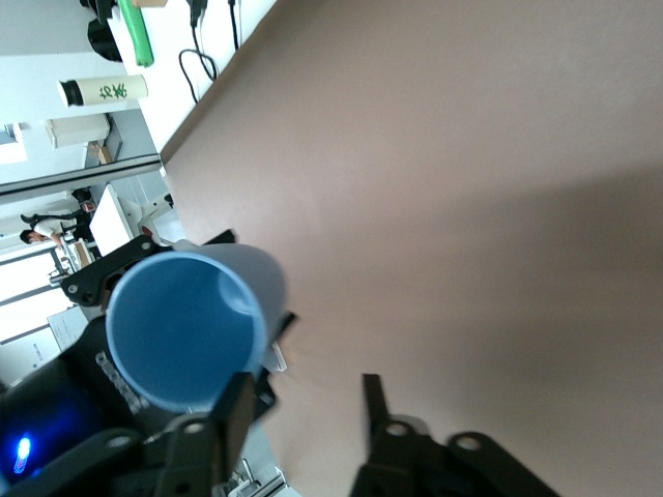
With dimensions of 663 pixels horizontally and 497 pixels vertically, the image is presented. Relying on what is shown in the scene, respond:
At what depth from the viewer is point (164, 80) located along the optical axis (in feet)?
3.397

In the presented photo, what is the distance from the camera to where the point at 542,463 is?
48.7 centimetres

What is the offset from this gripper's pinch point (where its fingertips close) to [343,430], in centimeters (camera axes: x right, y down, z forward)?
(3.1, 34.2, 72.7)

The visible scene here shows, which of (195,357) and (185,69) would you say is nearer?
(195,357)

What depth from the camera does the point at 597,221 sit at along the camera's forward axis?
0.352 metres

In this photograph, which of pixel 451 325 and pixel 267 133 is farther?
pixel 267 133

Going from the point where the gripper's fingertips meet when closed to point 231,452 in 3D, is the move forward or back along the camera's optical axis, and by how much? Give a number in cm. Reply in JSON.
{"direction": "back", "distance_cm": 3.5}

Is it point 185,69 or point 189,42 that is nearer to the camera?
point 189,42

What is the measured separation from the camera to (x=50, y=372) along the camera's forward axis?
20.4 cm

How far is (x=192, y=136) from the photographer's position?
3.303 feet

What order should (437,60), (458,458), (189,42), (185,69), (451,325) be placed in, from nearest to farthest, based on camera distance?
(458,458), (437,60), (451,325), (189,42), (185,69)

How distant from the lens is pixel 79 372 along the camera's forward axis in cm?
21.1

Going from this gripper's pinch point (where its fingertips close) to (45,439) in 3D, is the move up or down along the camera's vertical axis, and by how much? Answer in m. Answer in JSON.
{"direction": "down", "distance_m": 0.026}

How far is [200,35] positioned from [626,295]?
0.846m

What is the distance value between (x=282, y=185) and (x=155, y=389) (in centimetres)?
60.1

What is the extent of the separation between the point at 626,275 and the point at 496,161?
0.514ft

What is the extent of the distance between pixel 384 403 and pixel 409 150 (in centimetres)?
40.0

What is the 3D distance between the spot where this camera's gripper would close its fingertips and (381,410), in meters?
0.046

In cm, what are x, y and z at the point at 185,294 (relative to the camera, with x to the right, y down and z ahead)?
(-7.7, 2.3, 20.9)

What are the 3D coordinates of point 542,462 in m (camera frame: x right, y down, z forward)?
(0.255, 0.260, 0.486)

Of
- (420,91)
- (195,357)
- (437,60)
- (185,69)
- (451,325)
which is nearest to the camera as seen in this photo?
(195,357)

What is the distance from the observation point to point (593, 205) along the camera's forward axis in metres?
0.350

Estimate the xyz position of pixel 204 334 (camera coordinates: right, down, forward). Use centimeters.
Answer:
(-6.8, 4.5, 21.0)

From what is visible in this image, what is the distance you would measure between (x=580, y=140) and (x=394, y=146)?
21.7cm

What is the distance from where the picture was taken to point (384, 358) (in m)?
0.675

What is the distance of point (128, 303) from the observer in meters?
0.181

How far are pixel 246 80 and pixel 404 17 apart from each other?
379 mm
